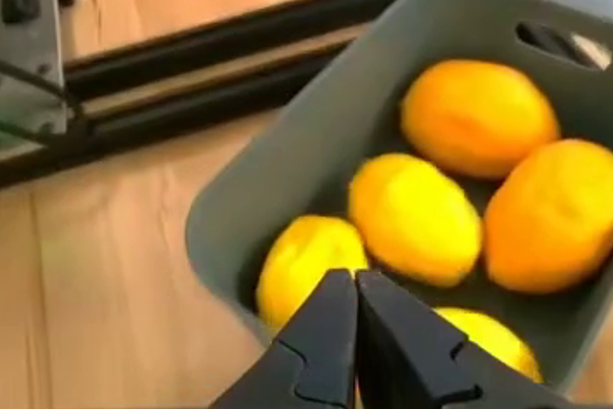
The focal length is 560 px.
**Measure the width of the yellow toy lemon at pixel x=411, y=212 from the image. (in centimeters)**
6.3 cm

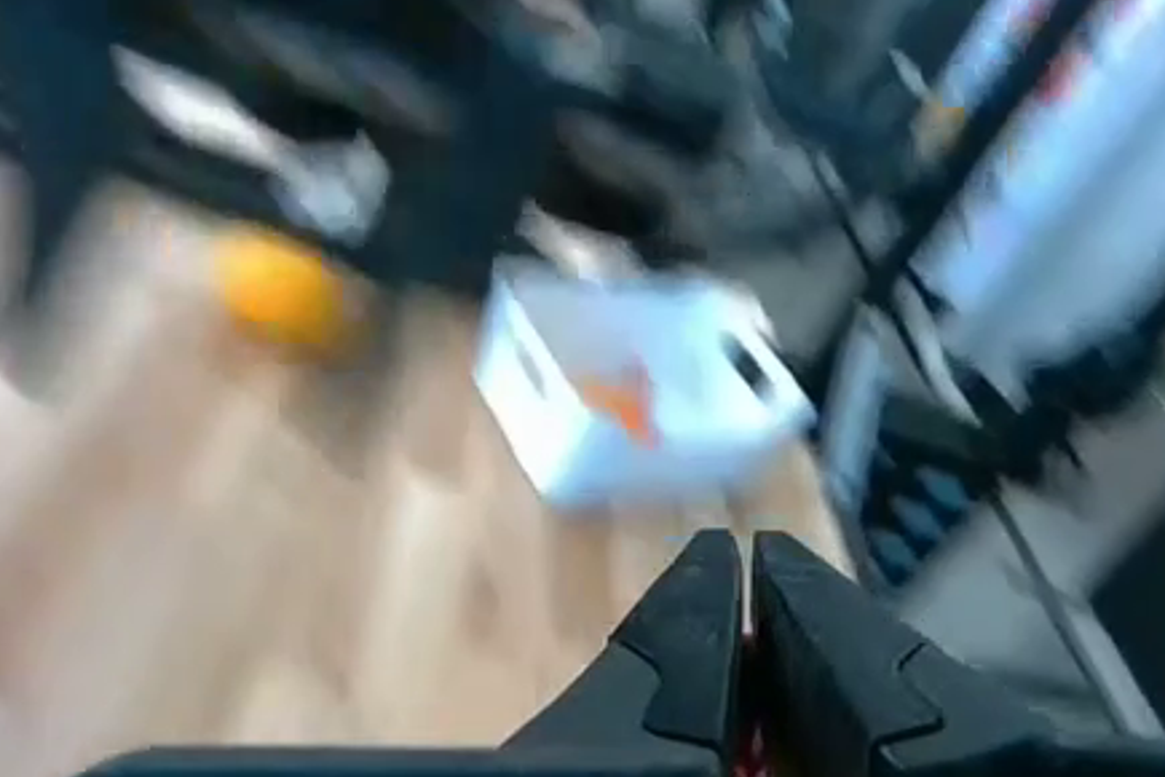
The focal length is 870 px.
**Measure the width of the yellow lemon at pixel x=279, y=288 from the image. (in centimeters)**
7.8 cm

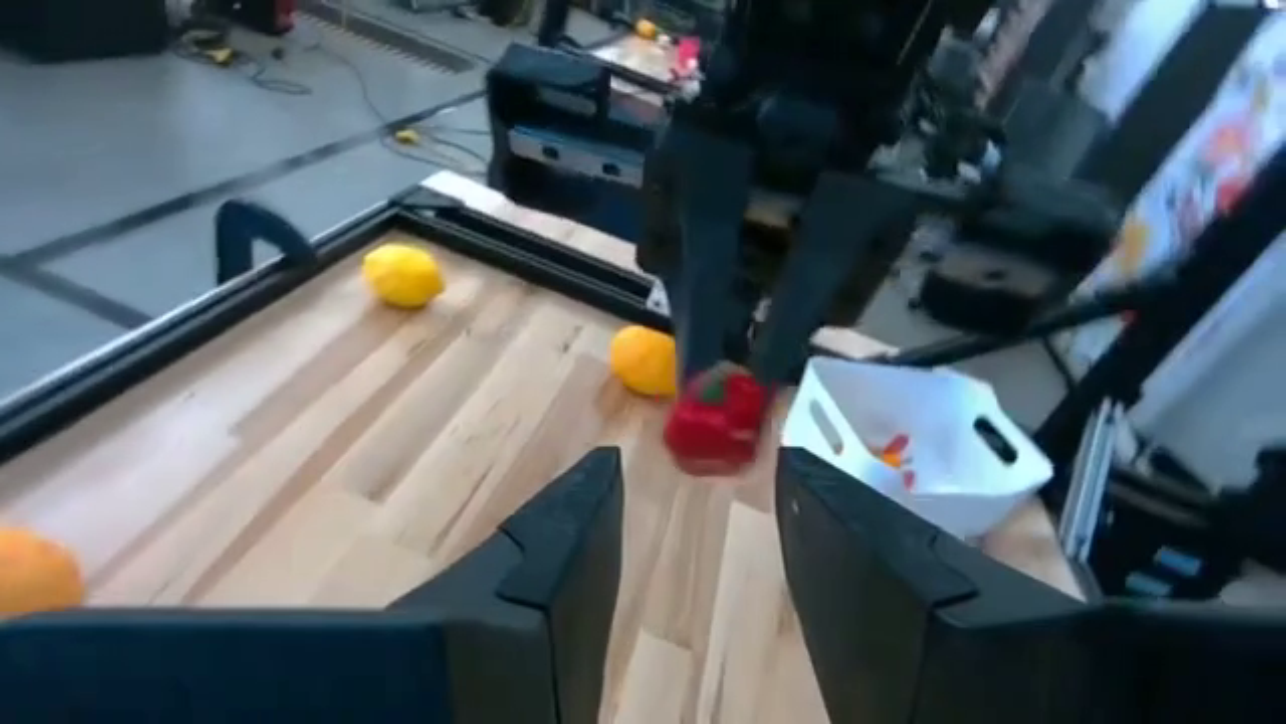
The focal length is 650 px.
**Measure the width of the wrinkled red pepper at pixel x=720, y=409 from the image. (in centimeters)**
2.0 cm

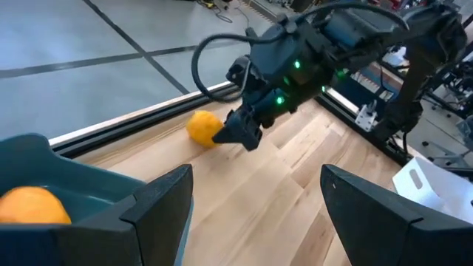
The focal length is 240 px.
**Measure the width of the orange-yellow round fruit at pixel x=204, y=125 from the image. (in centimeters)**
5.1 cm

